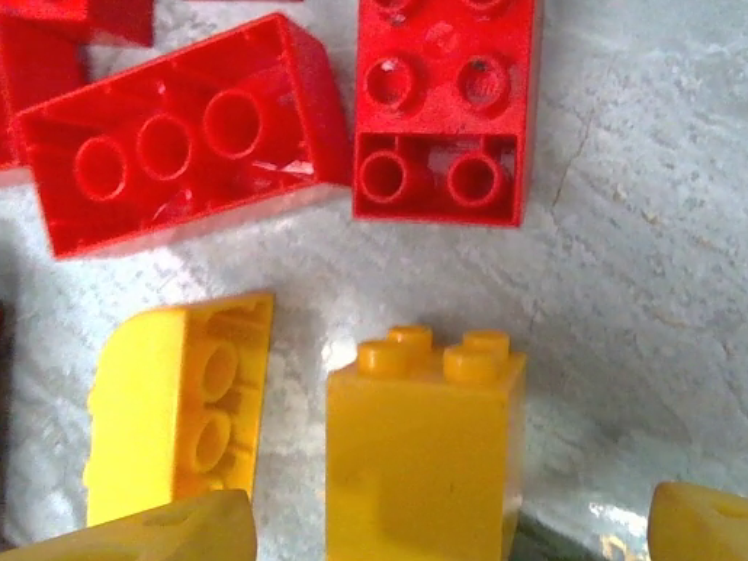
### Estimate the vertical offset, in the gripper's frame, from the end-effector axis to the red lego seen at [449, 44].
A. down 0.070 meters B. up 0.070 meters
B. up 0.070 meters

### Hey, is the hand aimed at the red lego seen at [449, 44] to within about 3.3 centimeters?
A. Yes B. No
B. No

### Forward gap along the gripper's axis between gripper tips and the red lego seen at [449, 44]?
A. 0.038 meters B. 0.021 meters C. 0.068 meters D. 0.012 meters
A. 0.038 meters

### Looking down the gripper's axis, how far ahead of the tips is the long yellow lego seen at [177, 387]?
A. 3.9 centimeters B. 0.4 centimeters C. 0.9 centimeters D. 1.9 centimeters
D. 1.9 centimeters

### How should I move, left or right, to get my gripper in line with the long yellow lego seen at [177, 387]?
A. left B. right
A. left

